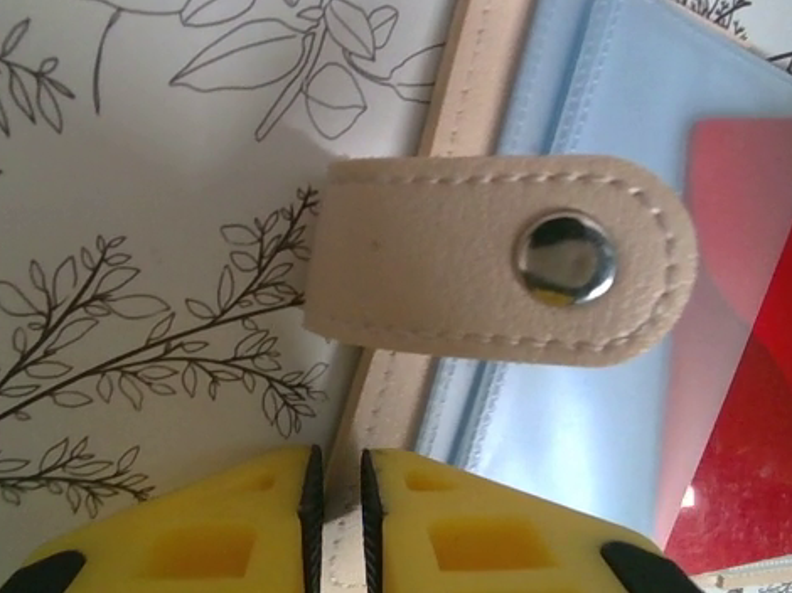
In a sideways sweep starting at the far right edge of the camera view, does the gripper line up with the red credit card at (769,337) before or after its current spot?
before
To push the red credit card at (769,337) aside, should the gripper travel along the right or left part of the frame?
right
